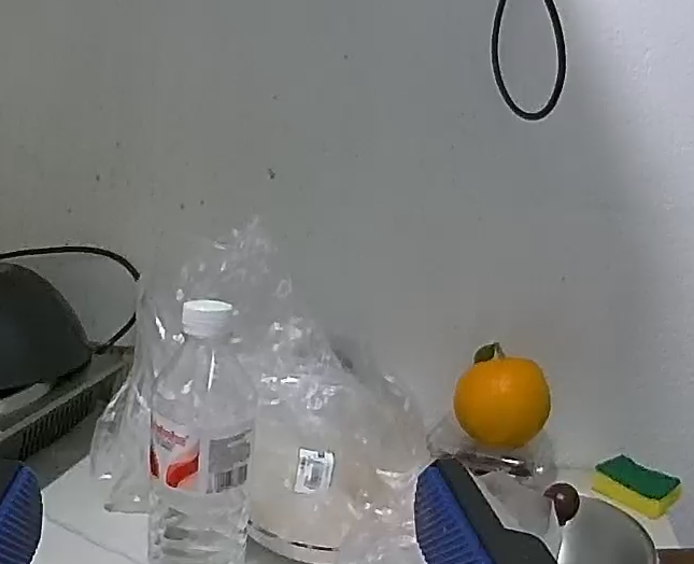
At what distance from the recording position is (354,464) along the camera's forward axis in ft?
1.675

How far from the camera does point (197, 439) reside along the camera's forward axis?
39.5cm

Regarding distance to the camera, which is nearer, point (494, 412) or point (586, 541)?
point (586, 541)

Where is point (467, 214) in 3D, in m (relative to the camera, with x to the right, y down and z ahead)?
(0.129, -0.071, 0.696)

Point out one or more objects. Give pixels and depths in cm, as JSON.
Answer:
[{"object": "small pan", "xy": [614, 546], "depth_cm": 45.5}, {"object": "sponge", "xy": [638, 481], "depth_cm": 63.1}]

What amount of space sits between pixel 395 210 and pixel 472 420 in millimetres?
237

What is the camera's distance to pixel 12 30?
30.16 inches

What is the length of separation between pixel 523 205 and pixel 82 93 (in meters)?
0.543

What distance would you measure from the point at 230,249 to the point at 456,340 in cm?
28.0

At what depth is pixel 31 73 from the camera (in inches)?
30.35

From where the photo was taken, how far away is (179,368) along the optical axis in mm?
414

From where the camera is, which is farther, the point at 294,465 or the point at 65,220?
the point at 65,220

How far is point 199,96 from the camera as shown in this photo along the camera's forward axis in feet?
2.407

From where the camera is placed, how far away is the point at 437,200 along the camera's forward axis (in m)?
0.700

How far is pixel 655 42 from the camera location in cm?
62.4

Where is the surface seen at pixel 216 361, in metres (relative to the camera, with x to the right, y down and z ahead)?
(-0.082, 0.050, 0.412)

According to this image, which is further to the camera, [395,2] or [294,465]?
[395,2]

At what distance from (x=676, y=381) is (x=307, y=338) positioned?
42.1 centimetres
